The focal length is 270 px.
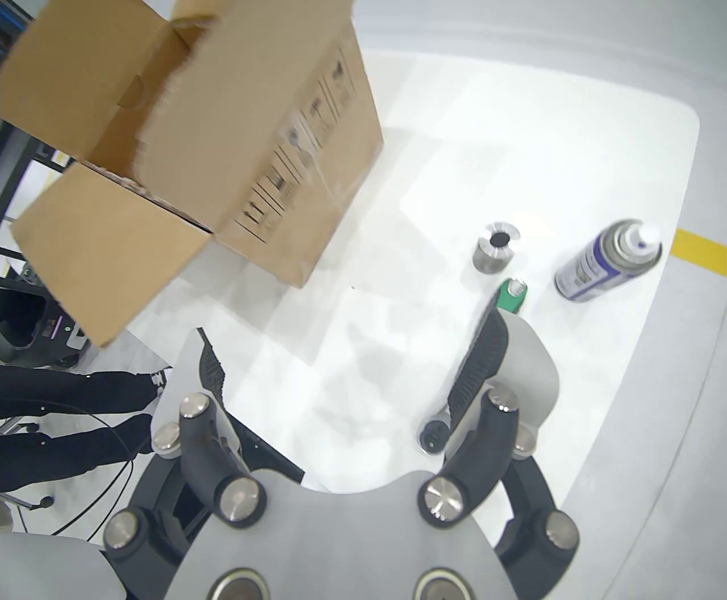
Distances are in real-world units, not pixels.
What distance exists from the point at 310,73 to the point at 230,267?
296 millimetres

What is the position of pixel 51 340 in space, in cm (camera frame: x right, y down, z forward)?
(-133.1, 17.0, 118.2)

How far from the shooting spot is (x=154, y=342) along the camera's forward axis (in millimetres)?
445

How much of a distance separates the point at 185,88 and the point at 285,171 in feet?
0.386

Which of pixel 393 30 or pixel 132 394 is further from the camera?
pixel 132 394

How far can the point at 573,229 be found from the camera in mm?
290

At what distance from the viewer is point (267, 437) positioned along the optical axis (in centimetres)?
35.1

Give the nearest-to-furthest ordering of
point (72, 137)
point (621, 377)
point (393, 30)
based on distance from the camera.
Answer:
point (621, 377) → point (72, 137) → point (393, 30)

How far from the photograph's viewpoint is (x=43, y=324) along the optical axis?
1143mm

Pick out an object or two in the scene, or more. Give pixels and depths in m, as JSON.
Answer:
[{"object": "metal cylinder", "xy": [496, 251], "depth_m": 0.261}]

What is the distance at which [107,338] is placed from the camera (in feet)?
0.664

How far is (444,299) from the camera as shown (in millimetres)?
320

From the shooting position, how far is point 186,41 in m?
0.361

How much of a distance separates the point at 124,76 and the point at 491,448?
55.1cm

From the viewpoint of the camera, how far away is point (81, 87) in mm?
320

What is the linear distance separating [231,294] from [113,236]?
7.21 inches

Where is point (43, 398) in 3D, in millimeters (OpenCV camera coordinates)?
(-865, 273, 740)

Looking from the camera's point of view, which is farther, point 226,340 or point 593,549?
point 226,340
